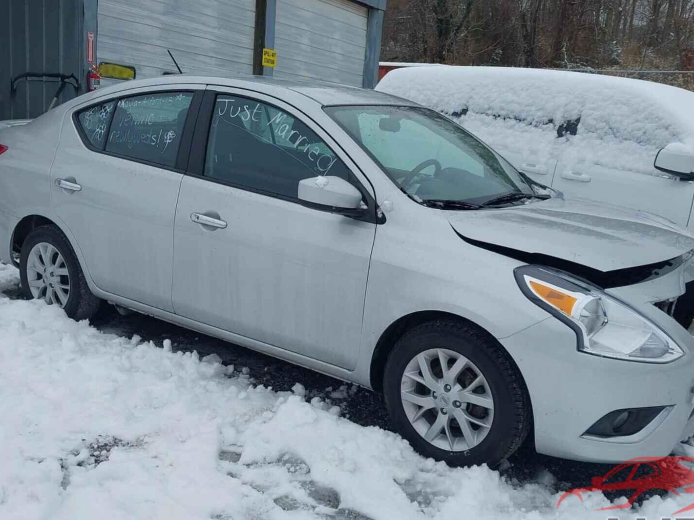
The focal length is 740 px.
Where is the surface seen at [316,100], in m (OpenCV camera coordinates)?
(-0.16, -0.82, 3.85)

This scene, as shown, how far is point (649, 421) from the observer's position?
2955 millimetres

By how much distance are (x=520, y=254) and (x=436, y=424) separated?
2.70 ft

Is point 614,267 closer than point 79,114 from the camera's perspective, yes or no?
Yes

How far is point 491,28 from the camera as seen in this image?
84.4 feet

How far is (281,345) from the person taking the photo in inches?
147

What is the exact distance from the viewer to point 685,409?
3.02 m

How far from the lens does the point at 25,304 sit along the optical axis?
4.61 metres

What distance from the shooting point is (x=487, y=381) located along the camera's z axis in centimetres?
305

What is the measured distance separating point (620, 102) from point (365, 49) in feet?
31.3

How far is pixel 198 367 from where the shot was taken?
13.4 ft

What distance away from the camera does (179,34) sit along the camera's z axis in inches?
417

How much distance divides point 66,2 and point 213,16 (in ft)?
8.77

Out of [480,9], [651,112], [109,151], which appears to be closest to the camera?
[109,151]

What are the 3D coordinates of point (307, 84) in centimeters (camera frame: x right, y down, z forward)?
(-22, -100, 423)

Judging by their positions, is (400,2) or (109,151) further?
(400,2)

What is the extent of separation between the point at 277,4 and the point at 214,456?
1037 centimetres

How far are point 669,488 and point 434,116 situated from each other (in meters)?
2.42

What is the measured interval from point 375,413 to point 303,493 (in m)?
0.94

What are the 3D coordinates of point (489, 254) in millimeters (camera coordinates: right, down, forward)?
(606, -24, 3159)

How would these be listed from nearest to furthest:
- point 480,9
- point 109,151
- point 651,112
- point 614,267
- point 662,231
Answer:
point 614,267
point 662,231
point 109,151
point 651,112
point 480,9

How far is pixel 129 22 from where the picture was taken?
966 cm

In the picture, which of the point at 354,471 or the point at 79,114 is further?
the point at 79,114
